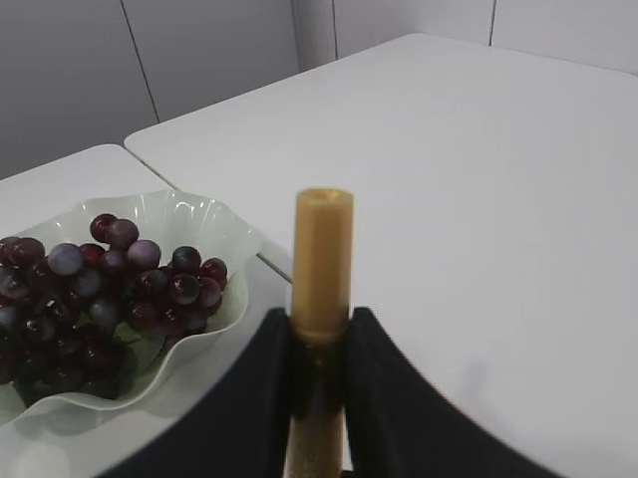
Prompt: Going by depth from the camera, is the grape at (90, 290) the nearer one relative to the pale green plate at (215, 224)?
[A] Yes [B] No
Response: A

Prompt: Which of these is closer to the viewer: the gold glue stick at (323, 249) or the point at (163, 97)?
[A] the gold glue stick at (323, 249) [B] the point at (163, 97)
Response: A

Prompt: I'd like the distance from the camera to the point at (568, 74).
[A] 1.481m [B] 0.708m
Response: B

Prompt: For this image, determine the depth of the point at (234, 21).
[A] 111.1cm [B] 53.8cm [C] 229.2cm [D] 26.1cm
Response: A

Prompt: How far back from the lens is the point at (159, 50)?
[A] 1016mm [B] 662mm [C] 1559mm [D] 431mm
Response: A

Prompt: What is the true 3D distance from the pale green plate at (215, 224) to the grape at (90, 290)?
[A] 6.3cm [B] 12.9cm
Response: B

